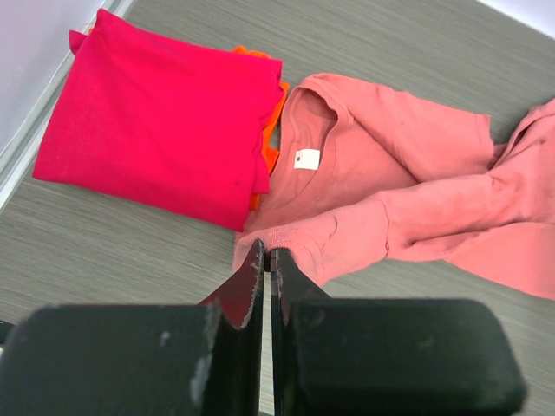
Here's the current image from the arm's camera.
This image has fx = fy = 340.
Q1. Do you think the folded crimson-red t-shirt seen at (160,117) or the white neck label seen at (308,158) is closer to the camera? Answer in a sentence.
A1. Out of the folded crimson-red t-shirt seen at (160,117) and the white neck label seen at (308,158), closest to the camera is the folded crimson-red t-shirt.

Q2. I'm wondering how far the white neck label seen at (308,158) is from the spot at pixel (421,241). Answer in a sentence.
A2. Going straight from the spot at pixel (421,241) to the white neck label seen at (308,158) covers 0.171 m.

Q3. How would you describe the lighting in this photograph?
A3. The scene is lit brightly and fairly evenly, without harsh shadows.

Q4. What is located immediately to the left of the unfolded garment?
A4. A neatly folded bright red cloth item lies immediately to its left.

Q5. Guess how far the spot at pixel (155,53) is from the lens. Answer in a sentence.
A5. From the lens, the spot at pixel (155,53) is about 0.375 m away.

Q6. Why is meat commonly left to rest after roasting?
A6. Resting allows the juices to redistribute, so that less liquid is lost when the meat is carved.

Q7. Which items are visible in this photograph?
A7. Folded red fabric, some orange fabric, a coral-pink garment, a grey surface and a dark gripper.

